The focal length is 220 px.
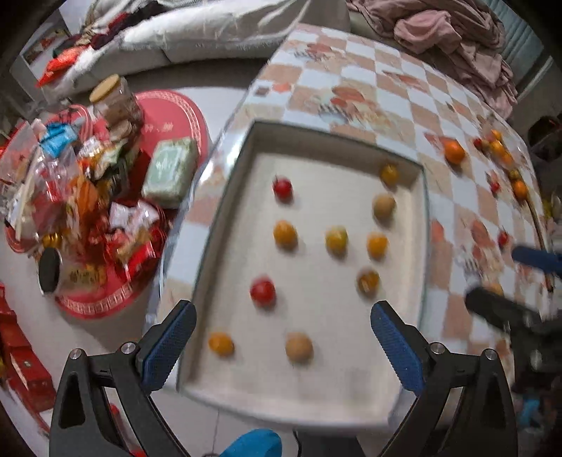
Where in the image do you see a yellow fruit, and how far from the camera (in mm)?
[220, 343], 171 mm

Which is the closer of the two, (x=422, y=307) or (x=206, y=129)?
(x=422, y=307)

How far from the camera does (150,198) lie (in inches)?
15.01

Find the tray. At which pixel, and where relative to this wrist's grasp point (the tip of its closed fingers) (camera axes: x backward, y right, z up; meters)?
(224, 196), offset (-0.064, -0.054, 0.076)

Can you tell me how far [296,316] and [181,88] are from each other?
1.425 meters

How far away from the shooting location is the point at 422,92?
11.58 inches

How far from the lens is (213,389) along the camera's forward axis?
17.0cm

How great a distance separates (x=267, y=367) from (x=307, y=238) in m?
0.134

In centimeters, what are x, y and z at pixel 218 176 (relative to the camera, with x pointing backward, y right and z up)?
(-23.5, -7.5, 7.3)

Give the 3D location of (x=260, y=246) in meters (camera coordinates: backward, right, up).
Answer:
(-0.211, -0.022, -0.006)

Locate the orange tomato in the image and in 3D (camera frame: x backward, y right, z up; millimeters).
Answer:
(285, 233), at (-196, 2, 6)

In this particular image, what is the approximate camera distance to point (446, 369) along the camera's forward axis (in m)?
0.051

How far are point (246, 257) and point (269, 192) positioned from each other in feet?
0.243

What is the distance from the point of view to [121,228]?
1.187ft

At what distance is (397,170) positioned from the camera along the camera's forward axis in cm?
23.0

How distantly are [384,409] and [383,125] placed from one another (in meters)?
0.365

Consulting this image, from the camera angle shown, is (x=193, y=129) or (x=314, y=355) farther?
(x=193, y=129)

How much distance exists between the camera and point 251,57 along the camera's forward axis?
0.821m

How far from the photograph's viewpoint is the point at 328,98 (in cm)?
27.1

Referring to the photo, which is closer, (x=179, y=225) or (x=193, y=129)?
(x=179, y=225)
